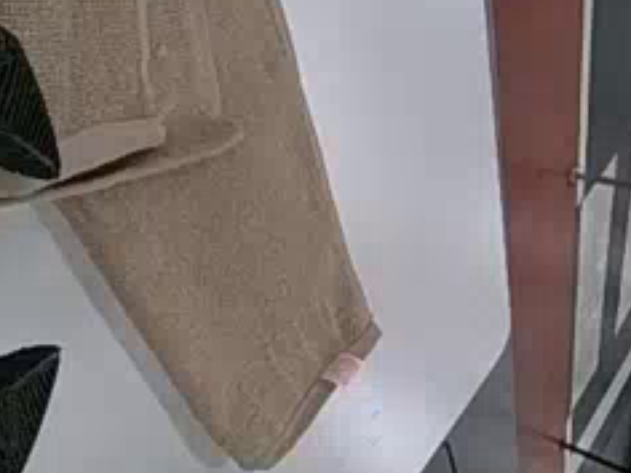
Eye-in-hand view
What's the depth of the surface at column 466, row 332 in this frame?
Around 26.3 inches.

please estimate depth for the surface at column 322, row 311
Around 16.4 inches.

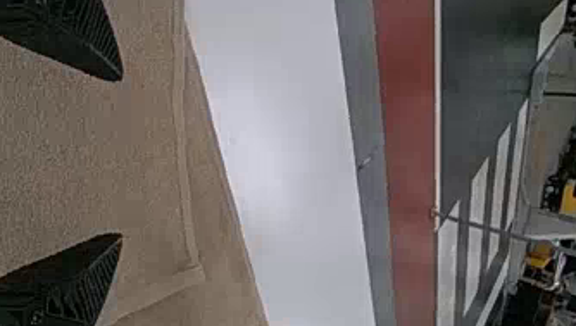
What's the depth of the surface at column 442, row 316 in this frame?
Around 165.3 inches.

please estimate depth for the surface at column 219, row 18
Around 13.0 inches.

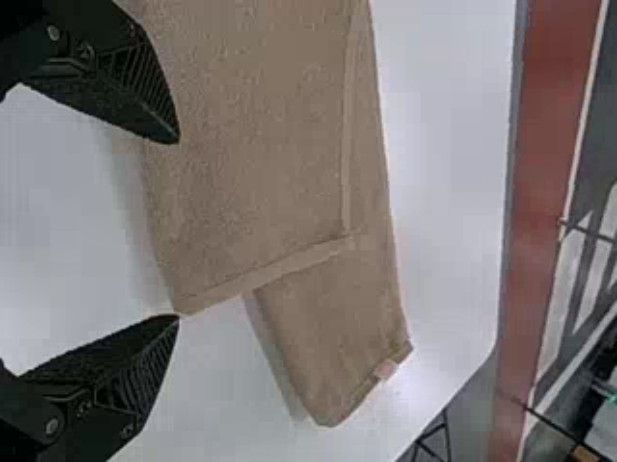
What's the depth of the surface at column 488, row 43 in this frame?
Around 16.9 inches.

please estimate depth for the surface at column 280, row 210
Around 12.9 inches.

